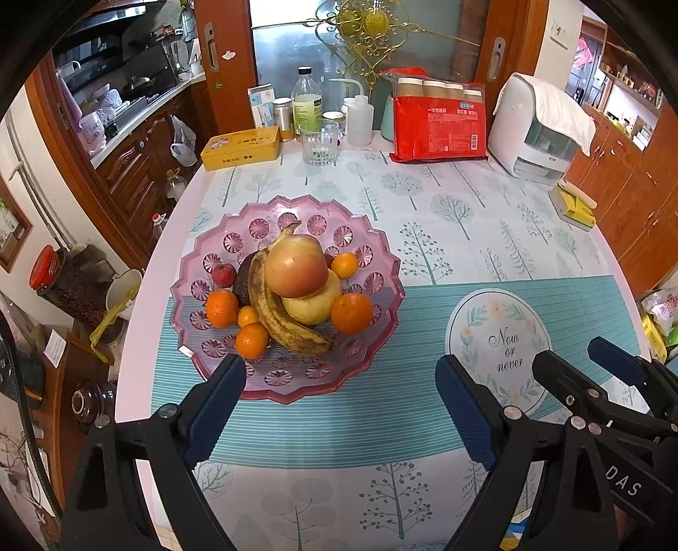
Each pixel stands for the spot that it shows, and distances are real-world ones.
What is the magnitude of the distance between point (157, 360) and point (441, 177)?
63.8 centimetres

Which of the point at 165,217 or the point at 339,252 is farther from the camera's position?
the point at 165,217

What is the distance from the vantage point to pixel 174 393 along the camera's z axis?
272mm

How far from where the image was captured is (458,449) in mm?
244

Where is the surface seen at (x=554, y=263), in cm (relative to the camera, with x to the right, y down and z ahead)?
(44.8, -5.0, 39.7)

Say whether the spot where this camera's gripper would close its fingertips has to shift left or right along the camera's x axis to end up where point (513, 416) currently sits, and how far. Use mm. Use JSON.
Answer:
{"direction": "right", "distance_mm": 60}

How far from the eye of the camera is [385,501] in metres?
0.21

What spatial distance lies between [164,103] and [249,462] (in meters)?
1.91

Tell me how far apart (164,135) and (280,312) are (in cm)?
169.6

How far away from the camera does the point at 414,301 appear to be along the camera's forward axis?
350 millimetres

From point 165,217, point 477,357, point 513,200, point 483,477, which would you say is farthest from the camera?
point 165,217

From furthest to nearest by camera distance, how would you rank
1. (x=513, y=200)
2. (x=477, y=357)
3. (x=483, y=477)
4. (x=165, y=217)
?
1. (x=165, y=217)
2. (x=513, y=200)
3. (x=477, y=357)
4. (x=483, y=477)

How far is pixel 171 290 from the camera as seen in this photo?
27.3 centimetres

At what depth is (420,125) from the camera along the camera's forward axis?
460 millimetres

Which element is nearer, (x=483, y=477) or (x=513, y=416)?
(x=513, y=416)

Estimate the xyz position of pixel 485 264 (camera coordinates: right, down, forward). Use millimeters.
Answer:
(250, -39, 388)

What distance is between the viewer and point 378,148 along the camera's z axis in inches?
22.40

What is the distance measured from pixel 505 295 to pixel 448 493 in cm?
30.4

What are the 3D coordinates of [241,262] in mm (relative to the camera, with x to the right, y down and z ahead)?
(-135, -36, 351)

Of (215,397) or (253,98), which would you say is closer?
(215,397)

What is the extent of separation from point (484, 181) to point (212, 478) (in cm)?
75.8

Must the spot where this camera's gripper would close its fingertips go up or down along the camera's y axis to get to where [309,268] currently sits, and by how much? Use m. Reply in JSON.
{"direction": "up", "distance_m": 0.052}

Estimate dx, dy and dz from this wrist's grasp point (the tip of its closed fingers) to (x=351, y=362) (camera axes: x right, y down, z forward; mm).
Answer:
(14, 36, 113)

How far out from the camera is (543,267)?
39.1 centimetres

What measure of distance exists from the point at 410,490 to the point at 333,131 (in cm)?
61.0

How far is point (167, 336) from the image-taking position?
1.029 ft

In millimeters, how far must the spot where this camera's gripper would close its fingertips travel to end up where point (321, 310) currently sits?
155
